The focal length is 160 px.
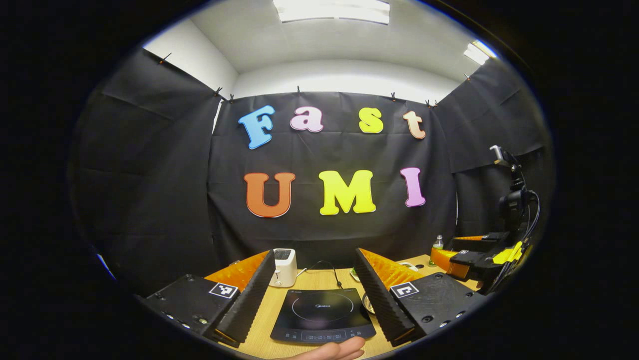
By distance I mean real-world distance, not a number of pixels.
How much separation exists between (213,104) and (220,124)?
249 mm

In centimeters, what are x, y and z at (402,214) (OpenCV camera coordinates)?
(56.2, 24.1, 93.0)

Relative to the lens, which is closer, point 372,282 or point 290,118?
point 372,282

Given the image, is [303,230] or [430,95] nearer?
[303,230]

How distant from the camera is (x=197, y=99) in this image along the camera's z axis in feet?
2.55

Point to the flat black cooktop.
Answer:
[321,315]

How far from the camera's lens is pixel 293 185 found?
3.145 feet

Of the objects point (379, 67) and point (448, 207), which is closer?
point (448, 207)

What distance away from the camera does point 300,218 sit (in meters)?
0.93

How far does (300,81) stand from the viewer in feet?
5.33

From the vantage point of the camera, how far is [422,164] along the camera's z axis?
38.29 inches

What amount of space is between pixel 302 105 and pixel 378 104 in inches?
23.66

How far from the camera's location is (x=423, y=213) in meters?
0.93

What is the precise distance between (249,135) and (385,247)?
4.095 ft

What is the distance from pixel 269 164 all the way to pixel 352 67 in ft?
6.09

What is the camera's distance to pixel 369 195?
38.19 inches

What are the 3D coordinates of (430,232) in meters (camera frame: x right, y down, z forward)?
(0.826, 0.418, 0.907)

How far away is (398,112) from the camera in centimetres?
104.5
